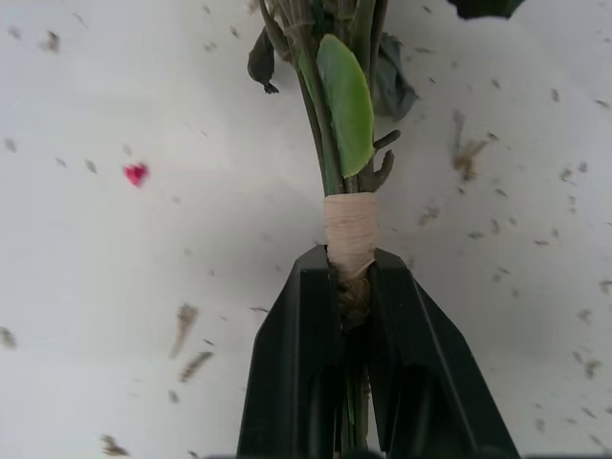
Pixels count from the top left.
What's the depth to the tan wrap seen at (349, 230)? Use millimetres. approximately 83 millimetres
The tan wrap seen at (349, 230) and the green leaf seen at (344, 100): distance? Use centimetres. approximately 2.8 centimetres
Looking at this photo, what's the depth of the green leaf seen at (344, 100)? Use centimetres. approximately 8.0 centimetres
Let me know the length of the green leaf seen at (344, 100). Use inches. approximately 1.1 inches
